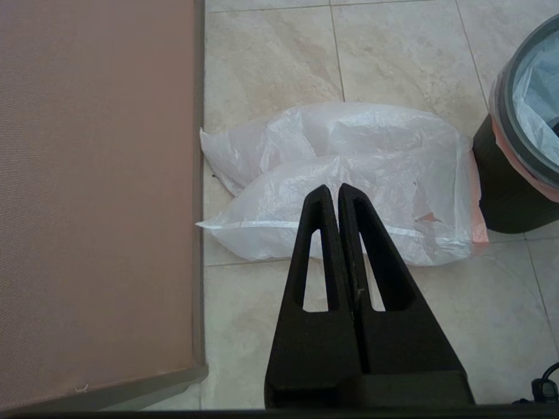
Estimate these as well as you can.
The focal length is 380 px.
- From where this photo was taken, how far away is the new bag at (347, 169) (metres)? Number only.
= 0.633
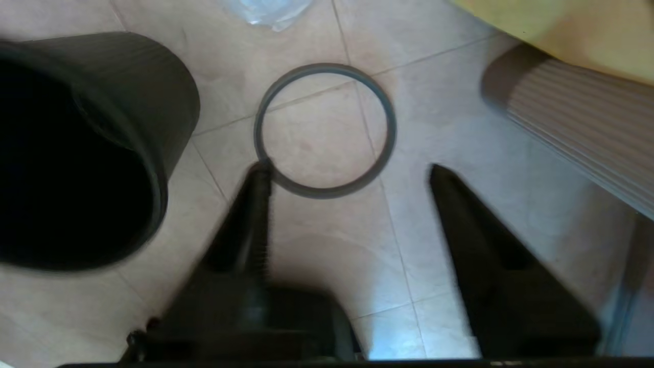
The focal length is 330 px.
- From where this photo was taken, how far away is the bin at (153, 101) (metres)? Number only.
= 0.362
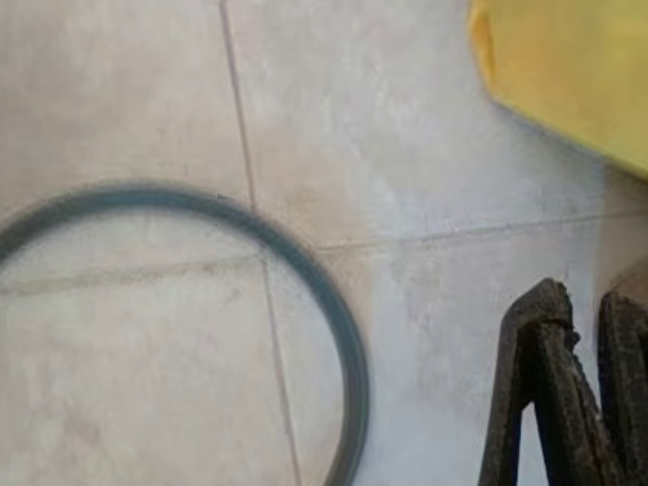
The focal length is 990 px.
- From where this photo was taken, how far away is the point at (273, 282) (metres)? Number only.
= 0.638
